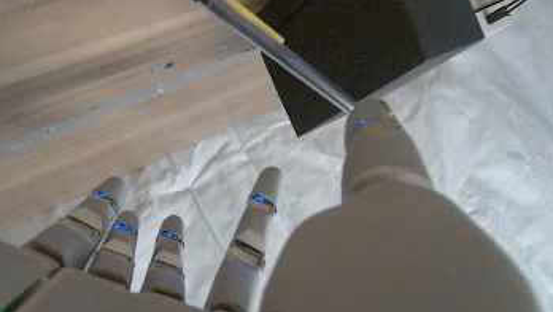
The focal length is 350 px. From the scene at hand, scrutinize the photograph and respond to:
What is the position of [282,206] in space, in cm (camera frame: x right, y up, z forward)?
(0.5, -7.6, 56.9)

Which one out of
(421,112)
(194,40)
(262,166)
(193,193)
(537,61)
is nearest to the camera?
(194,40)

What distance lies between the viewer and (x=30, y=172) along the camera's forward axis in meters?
0.269

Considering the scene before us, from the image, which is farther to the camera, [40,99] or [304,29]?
[304,29]

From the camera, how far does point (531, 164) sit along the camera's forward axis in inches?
33.03

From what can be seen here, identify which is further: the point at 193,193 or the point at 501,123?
the point at 501,123

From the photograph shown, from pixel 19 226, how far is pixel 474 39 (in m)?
0.490

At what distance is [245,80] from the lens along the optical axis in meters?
0.361

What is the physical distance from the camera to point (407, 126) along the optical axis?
71.6 cm

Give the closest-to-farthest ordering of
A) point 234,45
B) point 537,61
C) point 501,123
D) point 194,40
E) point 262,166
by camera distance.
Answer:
point 194,40
point 234,45
point 262,166
point 501,123
point 537,61

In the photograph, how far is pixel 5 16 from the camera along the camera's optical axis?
120mm

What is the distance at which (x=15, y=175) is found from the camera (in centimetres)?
25.5

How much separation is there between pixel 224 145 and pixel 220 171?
40 mm

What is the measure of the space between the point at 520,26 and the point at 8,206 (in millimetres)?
1054

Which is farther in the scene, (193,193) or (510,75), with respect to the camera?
(510,75)

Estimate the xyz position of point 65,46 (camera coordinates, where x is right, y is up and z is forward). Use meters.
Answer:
(-0.097, 0.046, 0.155)

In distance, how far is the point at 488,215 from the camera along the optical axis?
0.750 m

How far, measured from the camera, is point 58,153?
0.862ft

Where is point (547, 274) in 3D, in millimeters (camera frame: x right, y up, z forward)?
(533, -227, 781)

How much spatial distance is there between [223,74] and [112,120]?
99mm

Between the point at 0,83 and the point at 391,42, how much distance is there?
0.613ft

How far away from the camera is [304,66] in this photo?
7.46 inches

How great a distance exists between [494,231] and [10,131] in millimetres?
815
